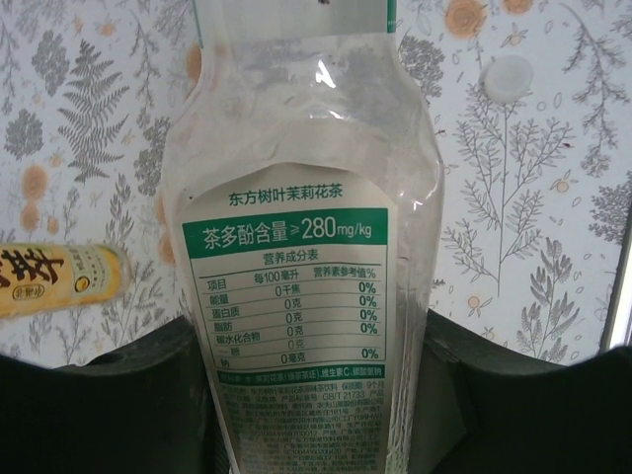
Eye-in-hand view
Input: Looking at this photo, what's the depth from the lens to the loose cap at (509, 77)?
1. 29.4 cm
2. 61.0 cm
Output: 1.
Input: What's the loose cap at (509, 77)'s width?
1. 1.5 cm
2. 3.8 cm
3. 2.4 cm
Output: 2.
